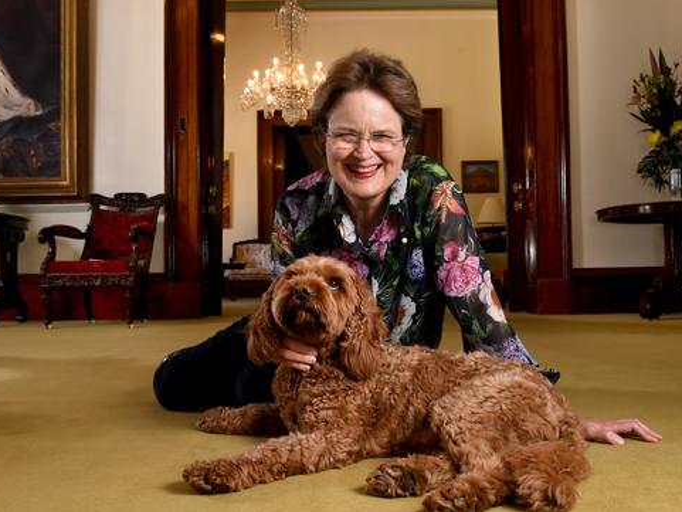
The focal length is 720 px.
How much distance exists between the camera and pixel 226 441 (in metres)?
1.81

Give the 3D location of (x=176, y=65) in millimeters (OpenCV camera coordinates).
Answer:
(-1439, -1662, 6260)

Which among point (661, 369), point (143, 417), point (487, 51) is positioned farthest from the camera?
point (487, 51)

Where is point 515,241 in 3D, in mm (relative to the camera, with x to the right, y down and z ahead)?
(1571, -128, 6496)

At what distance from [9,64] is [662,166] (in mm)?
5594

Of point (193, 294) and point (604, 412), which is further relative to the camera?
point (193, 294)

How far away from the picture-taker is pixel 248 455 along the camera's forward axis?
1415 millimetres

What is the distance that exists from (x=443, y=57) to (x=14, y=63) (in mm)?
6945

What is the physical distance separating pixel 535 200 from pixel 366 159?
471 cm

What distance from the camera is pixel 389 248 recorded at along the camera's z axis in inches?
76.0

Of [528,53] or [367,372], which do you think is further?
[528,53]

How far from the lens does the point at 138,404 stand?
2365 millimetres

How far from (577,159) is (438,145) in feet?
17.0

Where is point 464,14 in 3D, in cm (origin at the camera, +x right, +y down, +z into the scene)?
(195, -381, 1140)

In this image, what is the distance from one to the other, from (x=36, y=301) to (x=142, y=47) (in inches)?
96.1

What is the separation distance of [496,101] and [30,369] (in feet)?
31.2

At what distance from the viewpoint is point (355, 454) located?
1.53 metres

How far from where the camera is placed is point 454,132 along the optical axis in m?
11.4

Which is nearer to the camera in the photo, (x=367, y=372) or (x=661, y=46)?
(x=367, y=372)

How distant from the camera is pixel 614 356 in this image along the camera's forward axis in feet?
11.3

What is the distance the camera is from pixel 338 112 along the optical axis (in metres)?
1.80

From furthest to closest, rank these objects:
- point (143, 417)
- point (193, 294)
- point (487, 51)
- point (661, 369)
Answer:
point (487, 51), point (193, 294), point (661, 369), point (143, 417)

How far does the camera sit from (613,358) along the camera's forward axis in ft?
11.1
